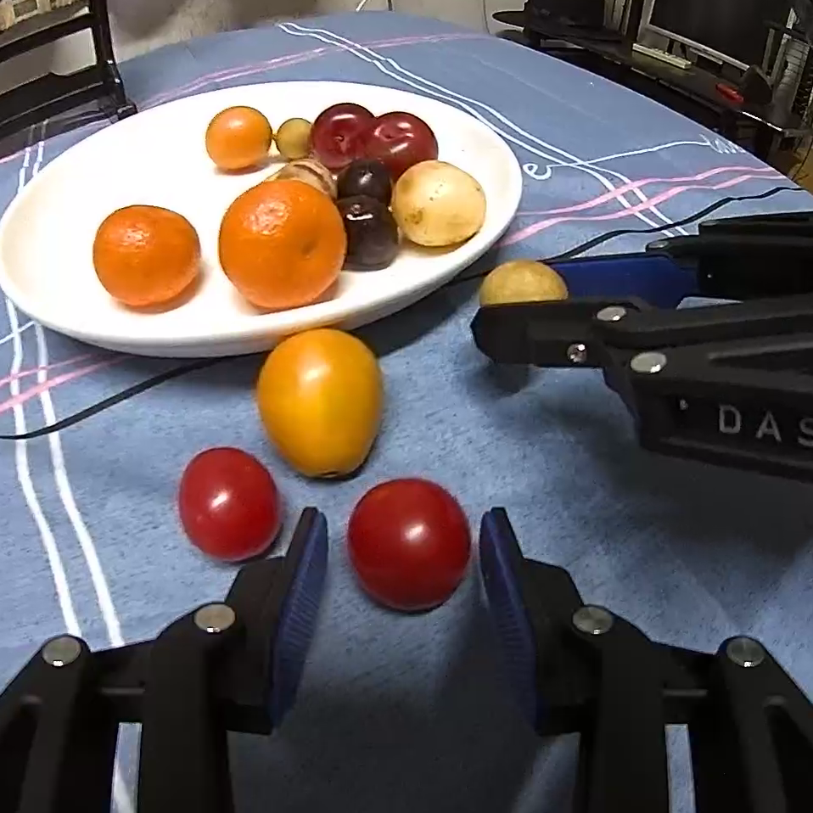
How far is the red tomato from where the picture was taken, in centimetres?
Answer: 11.5 centimeters.
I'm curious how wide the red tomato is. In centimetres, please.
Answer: 2.9 centimeters.
